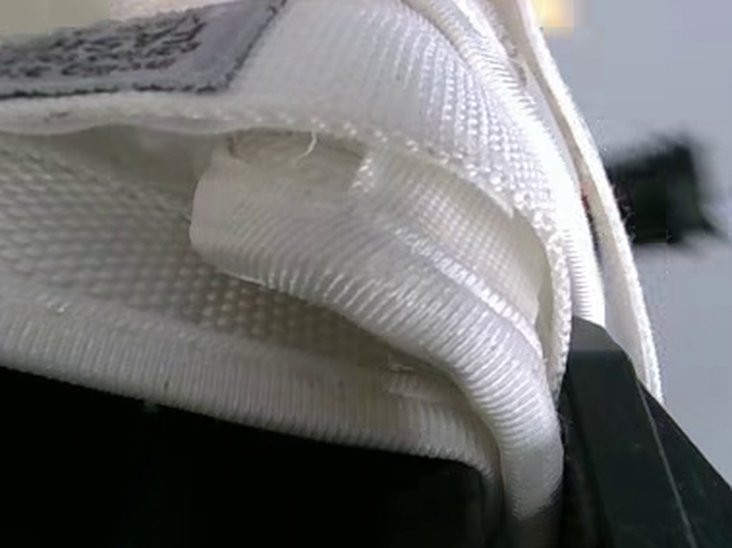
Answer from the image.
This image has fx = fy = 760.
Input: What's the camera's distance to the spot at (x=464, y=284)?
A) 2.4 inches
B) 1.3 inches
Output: A)
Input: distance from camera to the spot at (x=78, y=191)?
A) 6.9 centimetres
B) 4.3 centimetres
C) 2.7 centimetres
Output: A)
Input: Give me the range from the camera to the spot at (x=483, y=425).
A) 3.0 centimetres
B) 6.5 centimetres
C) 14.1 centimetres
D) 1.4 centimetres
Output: B)
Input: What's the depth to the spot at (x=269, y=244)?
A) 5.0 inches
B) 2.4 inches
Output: B)
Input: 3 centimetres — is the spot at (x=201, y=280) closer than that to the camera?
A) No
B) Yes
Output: A)
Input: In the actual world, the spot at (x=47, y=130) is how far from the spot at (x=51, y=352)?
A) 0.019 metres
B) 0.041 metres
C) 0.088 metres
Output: A)
